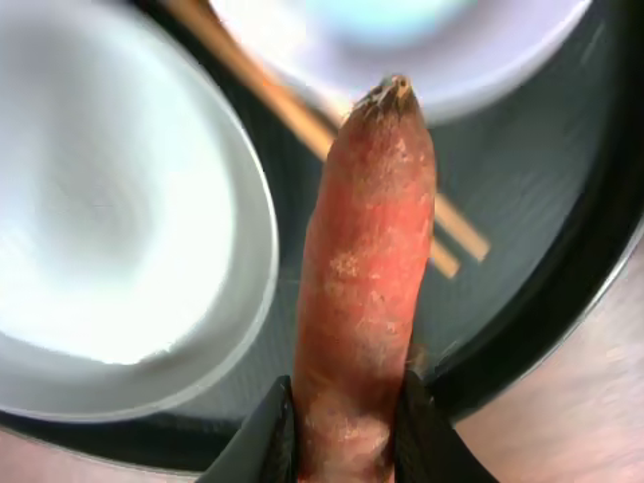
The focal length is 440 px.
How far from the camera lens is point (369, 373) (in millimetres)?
76

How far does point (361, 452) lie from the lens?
0.078m

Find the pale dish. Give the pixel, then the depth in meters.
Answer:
(67,230), 0.195 meters

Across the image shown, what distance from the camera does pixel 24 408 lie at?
0.213 metres

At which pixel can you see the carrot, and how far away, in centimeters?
(365, 255), 7.3 centimeters

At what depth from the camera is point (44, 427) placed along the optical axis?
8.79 inches

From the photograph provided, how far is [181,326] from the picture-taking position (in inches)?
8.54

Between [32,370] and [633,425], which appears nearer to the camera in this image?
[32,370]

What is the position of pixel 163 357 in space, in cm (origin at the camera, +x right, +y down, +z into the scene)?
(-7.9, 5.8, 22.1)

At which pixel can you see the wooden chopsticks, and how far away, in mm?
(459, 230), 196 mm

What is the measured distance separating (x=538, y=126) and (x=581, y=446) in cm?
20.1

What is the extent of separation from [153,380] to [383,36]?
19.1cm

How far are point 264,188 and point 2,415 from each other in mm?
174

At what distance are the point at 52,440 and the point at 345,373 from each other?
215 millimetres

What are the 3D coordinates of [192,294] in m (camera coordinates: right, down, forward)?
(-0.060, 0.025, 0.209)

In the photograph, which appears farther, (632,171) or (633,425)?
(633,425)

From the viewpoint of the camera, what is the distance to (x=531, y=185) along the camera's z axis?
7.39 inches

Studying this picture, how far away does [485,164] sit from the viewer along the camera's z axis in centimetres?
18.4

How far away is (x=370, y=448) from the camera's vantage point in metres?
0.078

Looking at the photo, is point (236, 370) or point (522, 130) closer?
point (522, 130)
